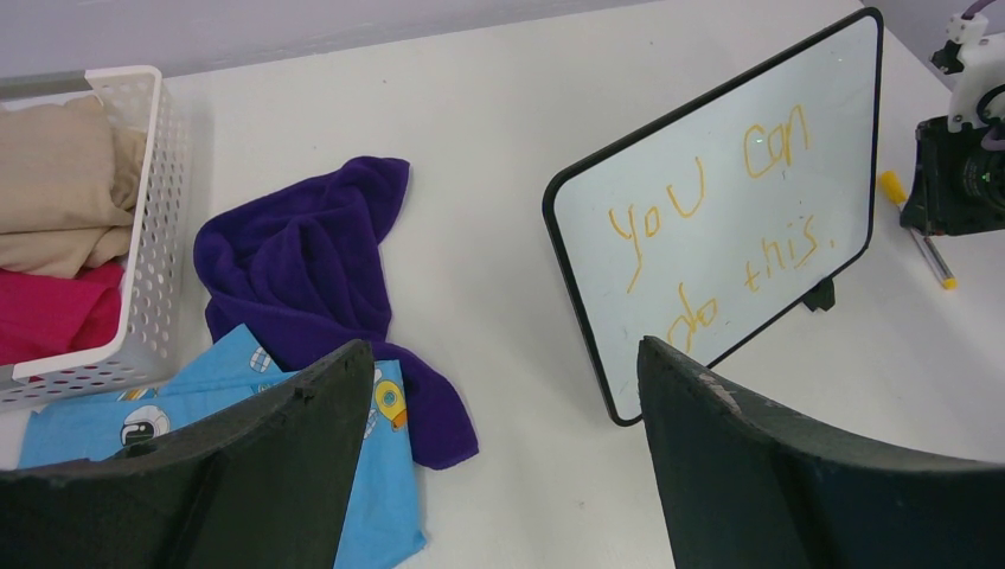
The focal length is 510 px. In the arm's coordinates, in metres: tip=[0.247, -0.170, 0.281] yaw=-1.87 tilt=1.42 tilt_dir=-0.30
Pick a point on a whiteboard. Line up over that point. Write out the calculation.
Whiteboard: pixel (710, 216)
Going straight down, the gripper lands at: (493, 495)
Offset right in the image ≈ 0.144 m
Offset up in the image ≈ 0.157 m
Image right, in the arm's axes = (cos(yaw), sin(yaw)) = (cos(-1.87), sin(-1.87)) = (-0.295, -0.956)
Image up, in the arm's axes = (-sin(yaw), cos(yaw)) = (0.956, -0.295)
Move = offset right × image right + offset up × image up = 0.144 × (-0.295, -0.956) + 0.157 × (0.956, -0.295) = (0.108, -0.184) m
New position = tip + move = (0.247, -0.170) + (0.108, -0.184) = (0.355, -0.354) m
Distance to move = √(0.108² + (-0.184)²) = 0.213 m
Already lined up (within 0.02 m)? 0.213 ≥ 0.02, so no
